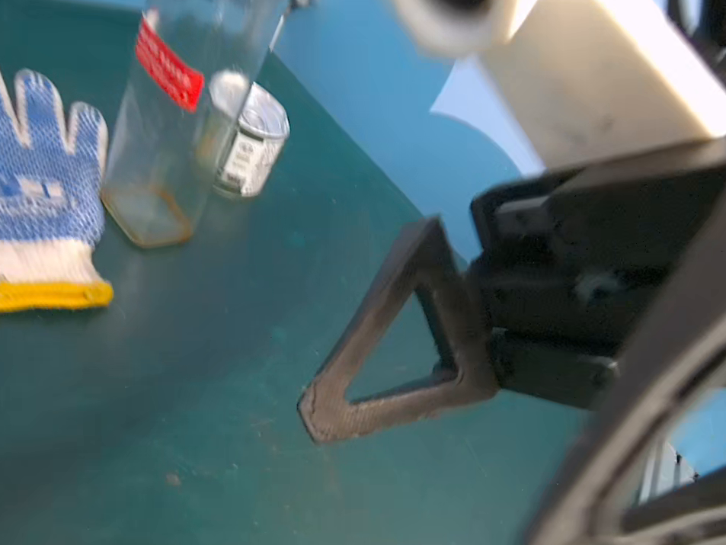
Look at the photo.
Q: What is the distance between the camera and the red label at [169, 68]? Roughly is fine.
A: 29 centimeters
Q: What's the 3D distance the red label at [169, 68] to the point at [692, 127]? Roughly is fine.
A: 26 centimeters
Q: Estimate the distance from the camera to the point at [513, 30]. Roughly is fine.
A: 11 centimeters
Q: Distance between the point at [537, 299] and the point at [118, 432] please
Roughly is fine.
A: 22 centimeters
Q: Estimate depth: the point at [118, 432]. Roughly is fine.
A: 26 centimeters
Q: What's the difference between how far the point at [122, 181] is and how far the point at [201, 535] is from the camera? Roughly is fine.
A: 9 centimeters
